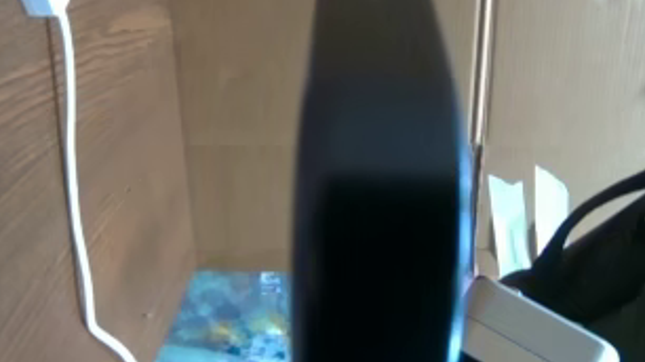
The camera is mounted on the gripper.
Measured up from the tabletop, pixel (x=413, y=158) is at 0.27 m.
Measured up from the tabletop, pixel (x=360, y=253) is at 0.26 m.
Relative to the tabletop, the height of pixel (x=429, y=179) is 0.27 m.
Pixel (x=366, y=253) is 0.26 m above the tabletop.
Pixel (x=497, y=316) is 0.30 m above the tabletop.
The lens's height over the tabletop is 0.26 m.
